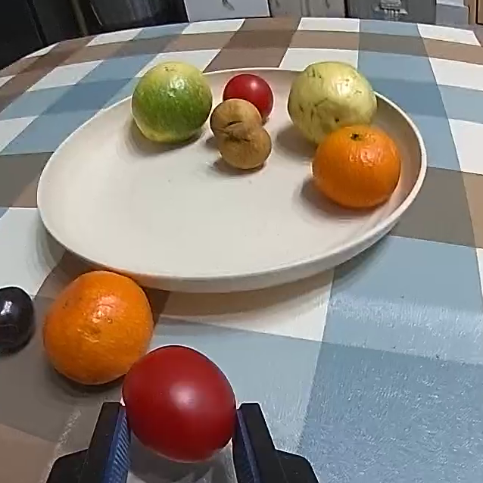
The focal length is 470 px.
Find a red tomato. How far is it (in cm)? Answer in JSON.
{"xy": [179, 403], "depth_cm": 11.2}
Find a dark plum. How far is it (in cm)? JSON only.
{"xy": [4, 316], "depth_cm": 18.1}
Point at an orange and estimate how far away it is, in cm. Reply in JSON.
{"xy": [356, 165], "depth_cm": 18.2}
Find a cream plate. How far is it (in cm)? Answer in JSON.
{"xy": [158, 228], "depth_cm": 22.3}
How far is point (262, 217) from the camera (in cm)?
21.3
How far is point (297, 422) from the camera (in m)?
0.15
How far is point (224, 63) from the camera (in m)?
0.37
